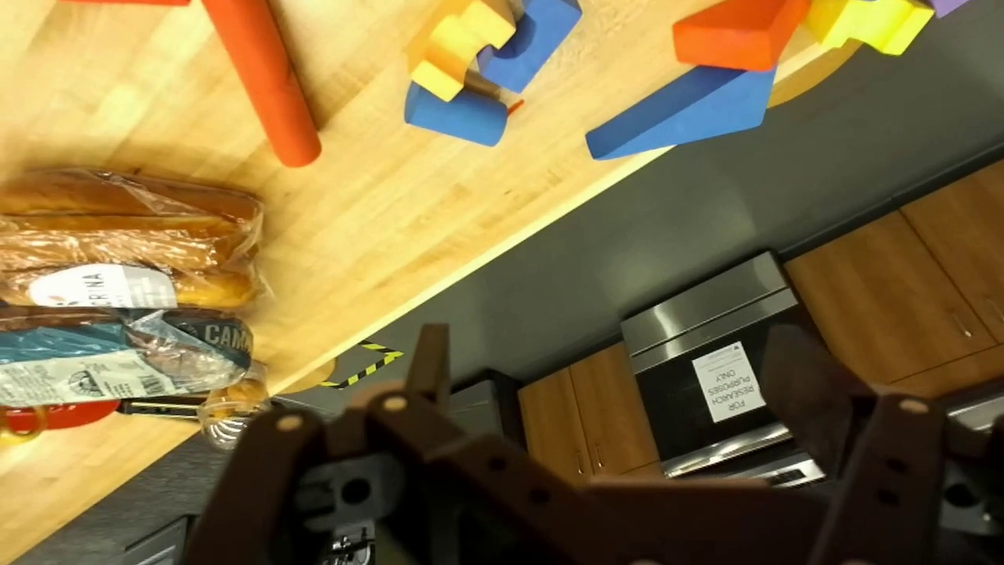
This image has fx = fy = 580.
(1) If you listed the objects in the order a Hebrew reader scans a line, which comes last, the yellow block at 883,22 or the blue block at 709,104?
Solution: The blue block.
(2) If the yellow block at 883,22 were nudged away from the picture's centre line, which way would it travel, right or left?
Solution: Right.
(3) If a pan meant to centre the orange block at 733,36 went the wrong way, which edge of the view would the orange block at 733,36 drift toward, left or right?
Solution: Right.
